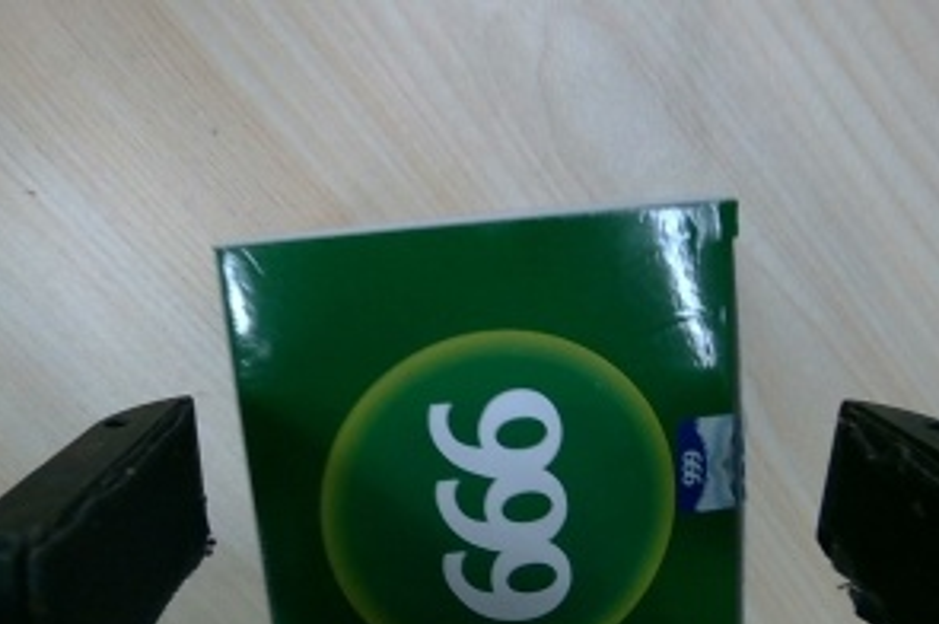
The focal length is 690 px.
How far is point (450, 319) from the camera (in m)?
0.099
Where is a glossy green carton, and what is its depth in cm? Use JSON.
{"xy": [488, 364], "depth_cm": 10.0}
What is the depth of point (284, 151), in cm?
16.5
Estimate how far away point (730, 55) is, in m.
0.171
